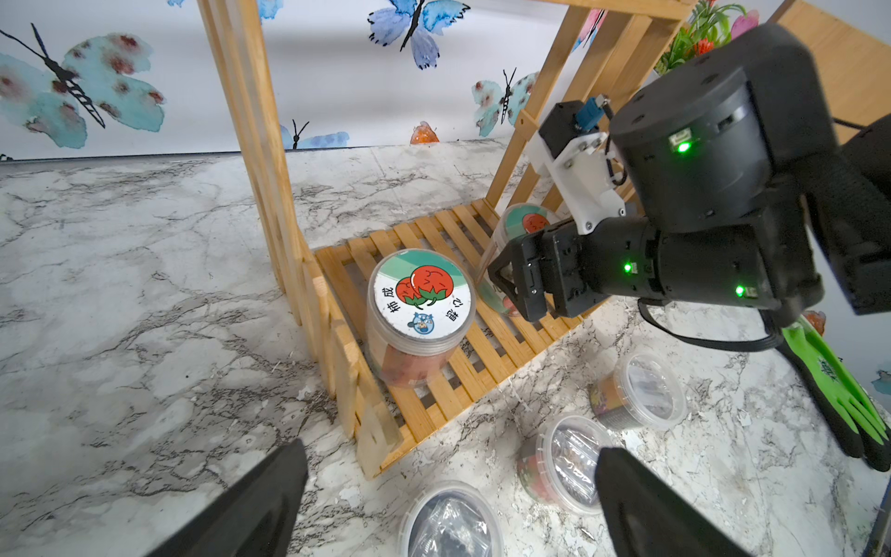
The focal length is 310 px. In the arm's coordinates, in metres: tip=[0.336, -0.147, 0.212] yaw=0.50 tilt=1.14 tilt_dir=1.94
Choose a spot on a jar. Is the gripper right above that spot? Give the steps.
Jar: at (422, 298)
Where the gripper would land: (384, 509)
Error right in the picture ≈ 0.002 m
Error up in the picture ≈ 0.115 m
Picture right, in the arm's axes = (cos(yaw), sin(yaw)) = (cos(0.50), sin(0.50)) = (0.878, 0.479)
Picture up, in the arm's axes = (-sin(yaw), cos(yaw)) = (-0.479, 0.878)
Move = error right * picture right + error up * picture up = 0.002 * (0.878, 0.479) + 0.115 * (-0.479, 0.878) = (-0.053, 0.102) m
Goal = tip + move = (0.336, -0.147) + (-0.053, 0.102) = (0.283, -0.045) m
Distance to move = sqrt((-0.053)^2 + 0.102^2) = 0.115 m
Lined up (within 0.02 m)? 0.115 >= 0.02, so no
